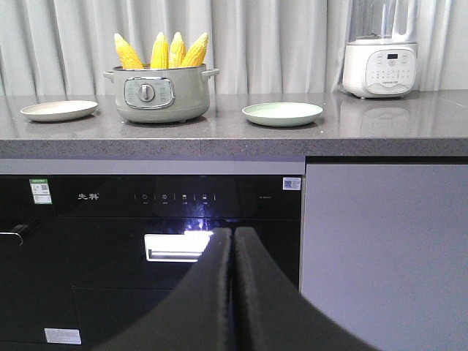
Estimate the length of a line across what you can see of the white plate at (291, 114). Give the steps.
True size ≈ 18.8 cm
Endpoints: (245, 114), (319, 114)
Apparent size = 319 - 245 = 74 px
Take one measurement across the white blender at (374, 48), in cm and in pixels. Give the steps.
True size ≈ 21.3 cm
Endpoints: (346, 48), (416, 49)
Apparent size = sqrt((416 - 346)^2 + (49 - 48)^2) = 70 px
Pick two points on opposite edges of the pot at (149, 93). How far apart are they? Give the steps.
True size ≈ 23.7 cm
Endpoints: (115, 95), (208, 92)
Apparent size = sqrt((208 - 115)^2 + (95 - 92)^2) = 93 px
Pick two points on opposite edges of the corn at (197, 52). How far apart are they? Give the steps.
True size ≈ 9.4 cm
Endpoints: (190, 66), (207, 35)
Apparent size = sqrt((207 - 190)^2 + (66 - 35)^2) = 35 px
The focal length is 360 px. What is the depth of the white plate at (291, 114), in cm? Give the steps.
Distance from the camera = focal length * true size / apparent size = 360 * 18.8 / 74 = 91.5 cm
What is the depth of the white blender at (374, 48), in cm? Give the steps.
Distance from the camera = focal length * true size / apparent size = 360 * 21.3 / 70 = 109.5 cm
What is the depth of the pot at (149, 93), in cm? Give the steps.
Distance from the camera = focal length * true size / apparent size = 360 * 23.7 / 93 = 91.7 cm
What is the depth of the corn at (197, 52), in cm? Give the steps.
Distance from the camera = focal length * true size / apparent size = 360 * 9.4 / 35 = 96.7 cm
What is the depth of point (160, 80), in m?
0.850
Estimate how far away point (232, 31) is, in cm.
130.5
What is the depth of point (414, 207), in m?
0.795
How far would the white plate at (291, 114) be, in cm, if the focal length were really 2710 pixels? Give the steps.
Distance from the camera = focal length * true size / apparent size = 2710 * 18.8 / 74 = 688.5 cm
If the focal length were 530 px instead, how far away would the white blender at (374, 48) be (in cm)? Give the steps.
Distance from the camera = focal length * true size / apparent size = 530 * 21.3 / 70 = 161.3 cm
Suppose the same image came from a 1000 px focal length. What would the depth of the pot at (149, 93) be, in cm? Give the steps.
Distance from the camera = focal length * true size / apparent size = 1000 * 23.7 / 93 = 254.8 cm
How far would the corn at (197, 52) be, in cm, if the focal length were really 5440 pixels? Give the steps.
Distance from the camera = focal length * true size / apparent size = 5440 * 9.4 / 35 = 1461.0 cm
